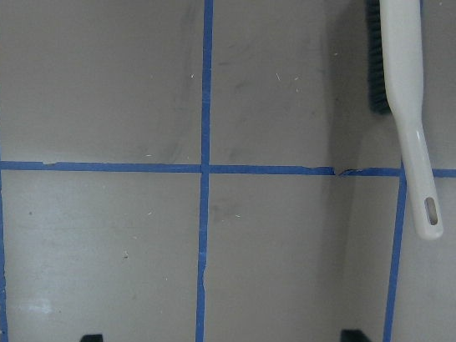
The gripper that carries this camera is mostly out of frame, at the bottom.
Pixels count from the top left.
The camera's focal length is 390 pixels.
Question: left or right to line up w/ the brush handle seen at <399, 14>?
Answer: Right.

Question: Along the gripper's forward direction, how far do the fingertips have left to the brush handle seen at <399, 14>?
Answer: Approximately 25.2 centimetres.

